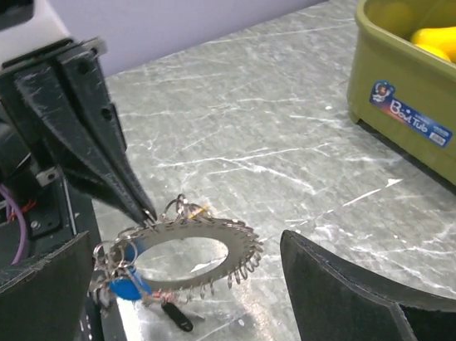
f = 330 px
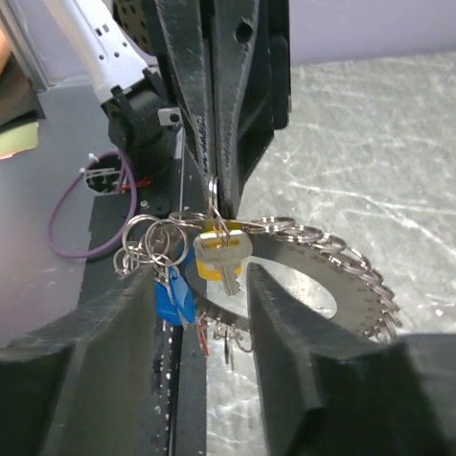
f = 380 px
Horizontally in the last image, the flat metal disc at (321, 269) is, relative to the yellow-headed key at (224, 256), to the right.
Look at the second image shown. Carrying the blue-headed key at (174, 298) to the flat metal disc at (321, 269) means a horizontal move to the right in the frame.
